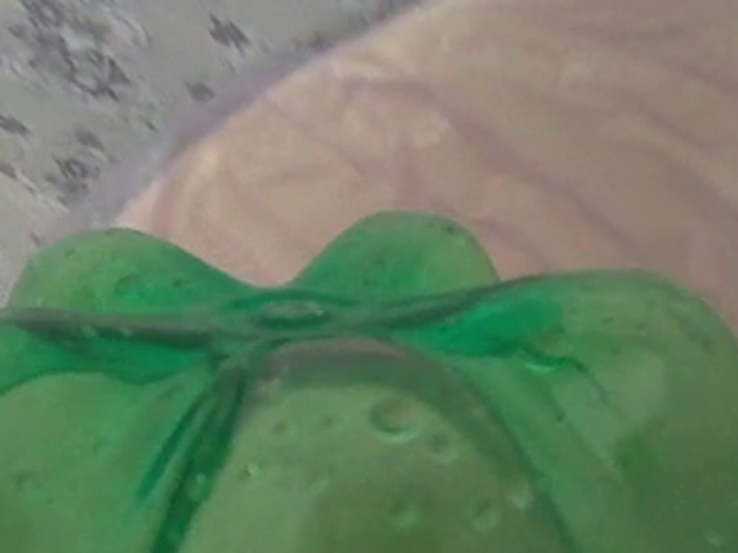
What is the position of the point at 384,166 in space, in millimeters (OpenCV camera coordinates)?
(3, -26, 236)

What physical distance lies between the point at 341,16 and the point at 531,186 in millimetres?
97

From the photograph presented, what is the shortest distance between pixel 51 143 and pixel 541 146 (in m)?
0.23

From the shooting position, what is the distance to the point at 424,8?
0.21 m

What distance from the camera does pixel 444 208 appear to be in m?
0.24

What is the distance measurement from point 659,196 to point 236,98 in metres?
0.10

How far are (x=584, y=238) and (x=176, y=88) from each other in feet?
0.53

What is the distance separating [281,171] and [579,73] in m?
0.07

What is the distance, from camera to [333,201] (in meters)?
0.24

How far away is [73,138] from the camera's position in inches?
14.77

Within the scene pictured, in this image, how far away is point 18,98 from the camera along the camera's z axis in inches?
14.17

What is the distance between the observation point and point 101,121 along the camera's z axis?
0.36m

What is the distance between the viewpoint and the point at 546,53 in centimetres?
20.3

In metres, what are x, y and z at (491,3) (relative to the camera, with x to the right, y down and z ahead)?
(0.024, -0.055, 0.199)

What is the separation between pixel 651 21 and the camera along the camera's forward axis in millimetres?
187

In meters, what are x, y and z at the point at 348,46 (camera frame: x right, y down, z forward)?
(-0.005, -0.051, 0.218)

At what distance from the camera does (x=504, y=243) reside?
0.25 m
